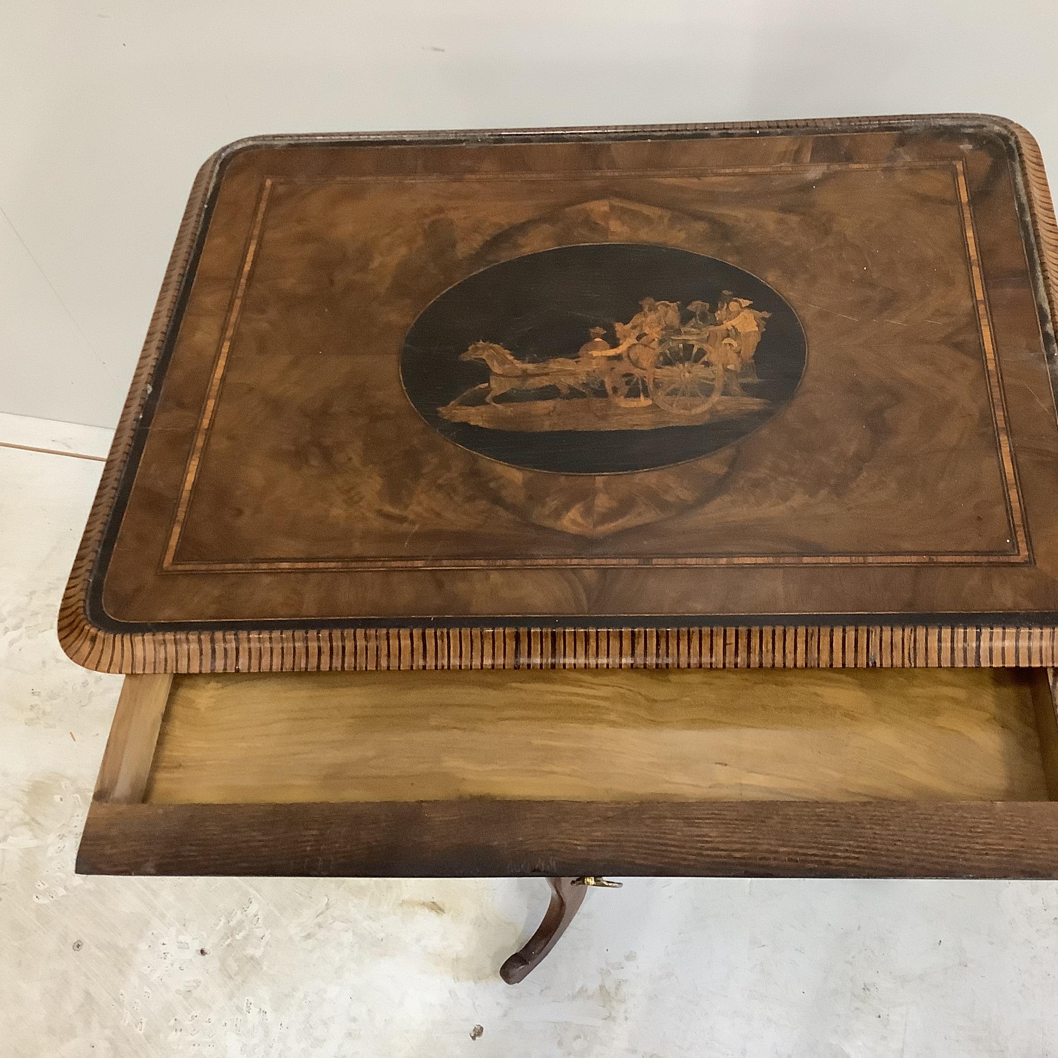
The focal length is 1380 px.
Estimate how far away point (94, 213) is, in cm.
119.1
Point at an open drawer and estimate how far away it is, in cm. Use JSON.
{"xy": [594, 775], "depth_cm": 73.6}
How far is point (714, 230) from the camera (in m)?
0.85
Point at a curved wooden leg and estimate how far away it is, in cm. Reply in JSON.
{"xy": [546, 928], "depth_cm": 101.3}
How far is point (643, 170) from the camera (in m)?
0.88
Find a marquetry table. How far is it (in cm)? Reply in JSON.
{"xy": [610, 512], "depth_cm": 73.8}
